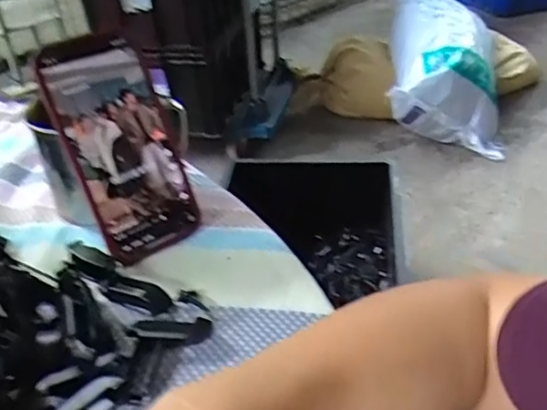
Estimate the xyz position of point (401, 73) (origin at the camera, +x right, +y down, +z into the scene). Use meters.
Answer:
(0.479, -0.493, 2.171)

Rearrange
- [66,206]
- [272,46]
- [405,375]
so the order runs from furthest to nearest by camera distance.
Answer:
[272,46] → [66,206] → [405,375]

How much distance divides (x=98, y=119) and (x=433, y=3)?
2.064 m

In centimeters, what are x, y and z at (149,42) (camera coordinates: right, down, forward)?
(-41.4, -54.1, 193.0)

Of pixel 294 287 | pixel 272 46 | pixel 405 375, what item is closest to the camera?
pixel 405 375

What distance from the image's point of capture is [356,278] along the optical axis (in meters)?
1.399

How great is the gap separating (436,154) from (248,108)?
68.3 cm

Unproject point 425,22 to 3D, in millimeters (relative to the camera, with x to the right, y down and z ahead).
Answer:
(537, -647, 2053)

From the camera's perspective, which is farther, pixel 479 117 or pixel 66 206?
pixel 479 117

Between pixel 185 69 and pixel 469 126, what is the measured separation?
3.345 feet

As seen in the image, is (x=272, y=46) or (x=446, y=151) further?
(x=272, y=46)

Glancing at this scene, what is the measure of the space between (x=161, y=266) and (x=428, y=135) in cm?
181.6

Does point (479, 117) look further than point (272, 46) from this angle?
No

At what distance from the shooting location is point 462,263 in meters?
1.643

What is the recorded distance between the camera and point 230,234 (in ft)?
1.493

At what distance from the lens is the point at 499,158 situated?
2.046 meters

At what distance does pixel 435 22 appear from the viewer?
6.750 feet

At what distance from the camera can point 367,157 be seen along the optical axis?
6.907 ft

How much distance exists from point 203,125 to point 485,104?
3.377 ft

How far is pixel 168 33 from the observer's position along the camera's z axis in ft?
6.107

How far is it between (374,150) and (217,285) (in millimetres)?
1754

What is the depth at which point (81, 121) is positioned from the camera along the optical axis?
406 millimetres

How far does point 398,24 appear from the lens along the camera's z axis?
204.6 centimetres
